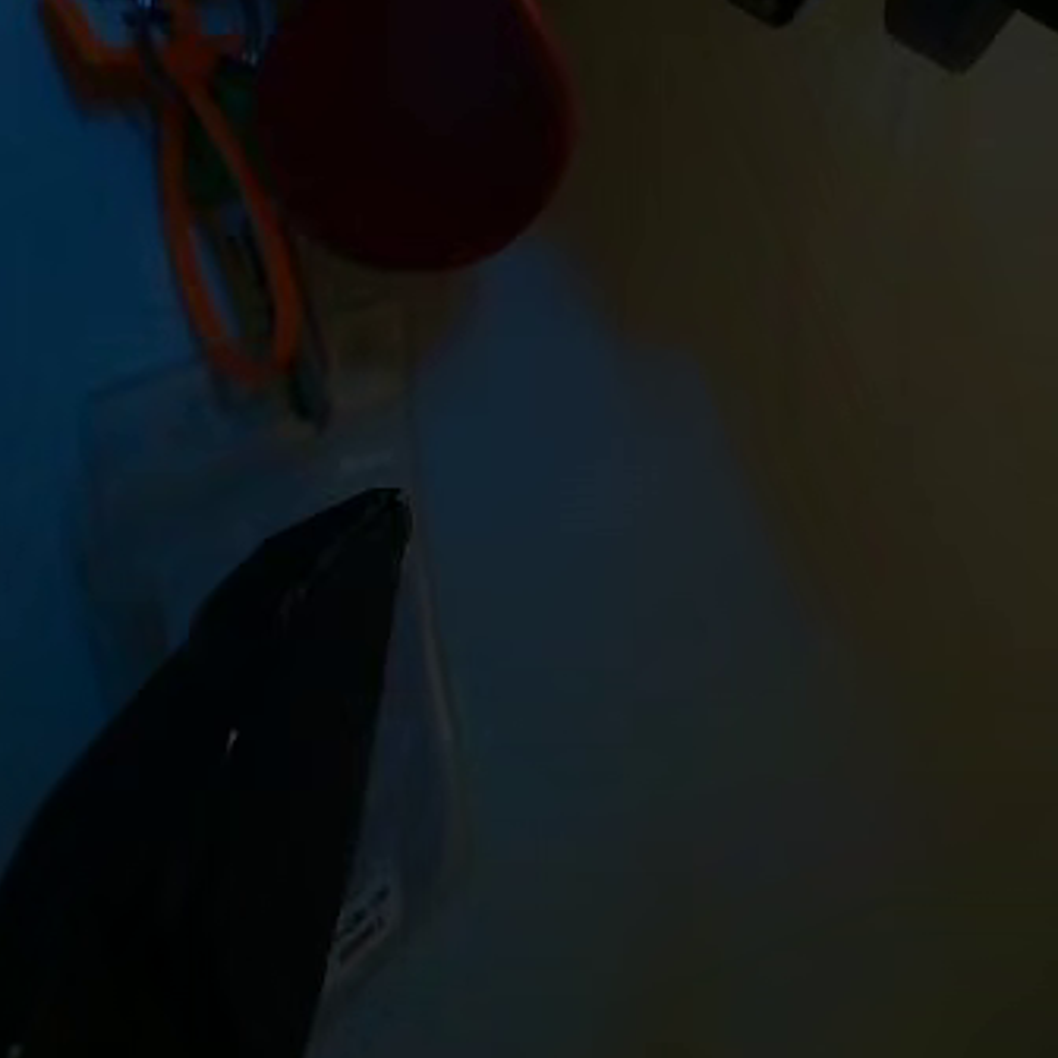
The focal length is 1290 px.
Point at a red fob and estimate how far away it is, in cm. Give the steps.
Pixel: (407, 77)
Endpoints: (290, 16), (568, 158)
Size in pixels = √((568 - 290)² + (158 - 16)²) = 312 px
Actual size ≈ 3.6 cm
Depth = focal length · actual size / size in pixels = 1290 · 3.6 / 312 = 14.9 cm
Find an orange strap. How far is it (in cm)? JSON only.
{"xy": [190, 168], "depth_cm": 15.7}
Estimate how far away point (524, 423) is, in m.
0.200
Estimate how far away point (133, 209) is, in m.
0.153
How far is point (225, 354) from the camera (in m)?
0.164
